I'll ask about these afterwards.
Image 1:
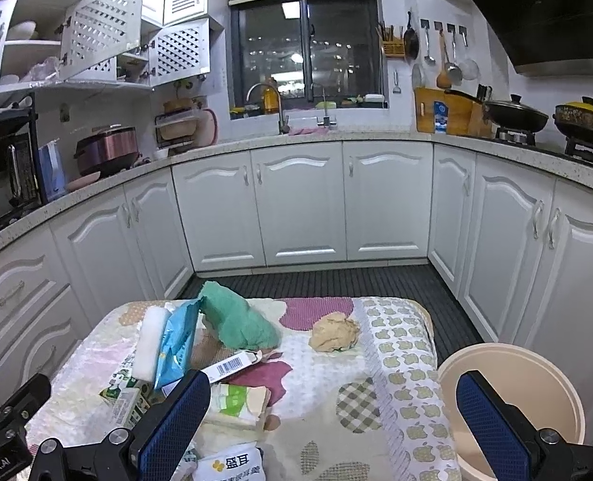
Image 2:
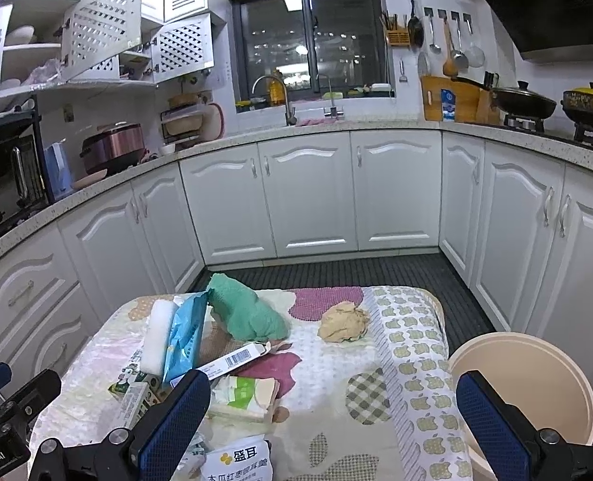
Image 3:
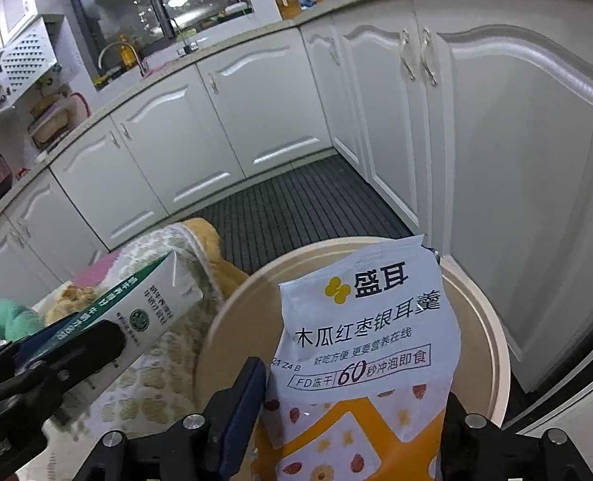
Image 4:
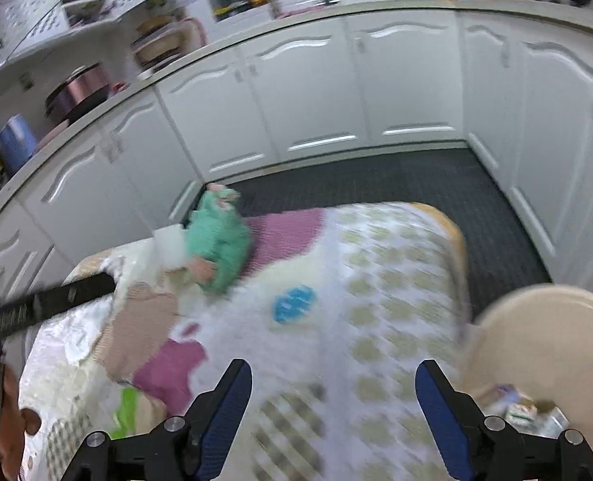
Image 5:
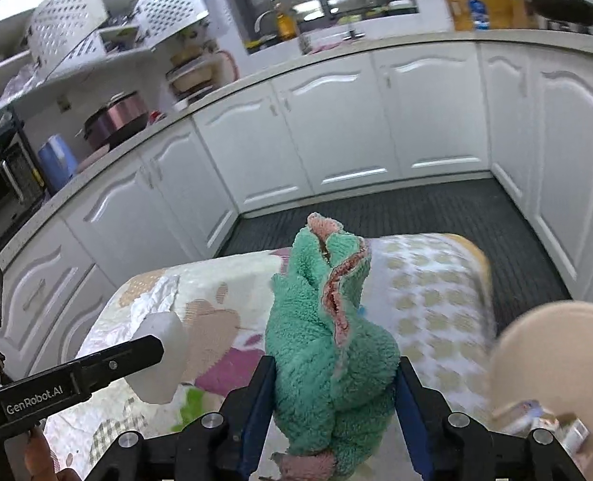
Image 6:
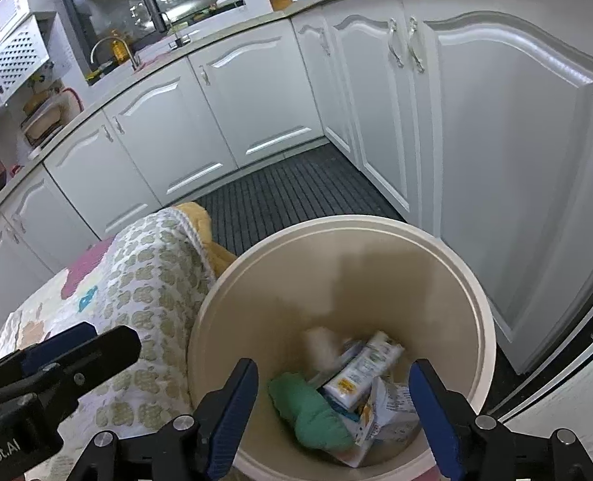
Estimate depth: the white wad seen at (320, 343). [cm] 39 centimetres
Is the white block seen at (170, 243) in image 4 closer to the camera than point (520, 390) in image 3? Yes
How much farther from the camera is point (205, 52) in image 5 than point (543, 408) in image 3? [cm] 135 centimetres
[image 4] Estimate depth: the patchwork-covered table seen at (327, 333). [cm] 19 centimetres
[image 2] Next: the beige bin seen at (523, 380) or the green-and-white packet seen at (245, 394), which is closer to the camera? The green-and-white packet
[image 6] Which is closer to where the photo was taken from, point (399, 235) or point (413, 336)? Point (399, 235)
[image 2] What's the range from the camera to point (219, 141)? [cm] 143 centimetres
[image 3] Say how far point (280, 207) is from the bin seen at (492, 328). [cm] 112 centimetres
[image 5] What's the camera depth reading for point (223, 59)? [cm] 163 centimetres
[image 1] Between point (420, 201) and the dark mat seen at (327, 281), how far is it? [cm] 66 centimetres
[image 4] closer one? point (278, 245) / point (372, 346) Point (372, 346)
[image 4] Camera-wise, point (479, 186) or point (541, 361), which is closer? Point (541, 361)
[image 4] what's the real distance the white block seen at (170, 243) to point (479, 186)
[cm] 114 centimetres
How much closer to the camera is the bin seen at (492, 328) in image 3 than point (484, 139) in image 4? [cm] 78 centimetres
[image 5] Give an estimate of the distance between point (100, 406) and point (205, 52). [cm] 196 centimetres
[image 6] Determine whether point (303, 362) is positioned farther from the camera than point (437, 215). No
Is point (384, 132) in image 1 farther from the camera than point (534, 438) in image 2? Yes
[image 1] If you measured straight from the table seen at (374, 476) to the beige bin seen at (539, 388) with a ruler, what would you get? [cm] 37 centimetres
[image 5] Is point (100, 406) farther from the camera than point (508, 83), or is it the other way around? Point (508, 83)
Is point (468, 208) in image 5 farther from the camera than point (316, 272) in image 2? No
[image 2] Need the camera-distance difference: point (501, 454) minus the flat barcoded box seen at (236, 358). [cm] -25 centimetres
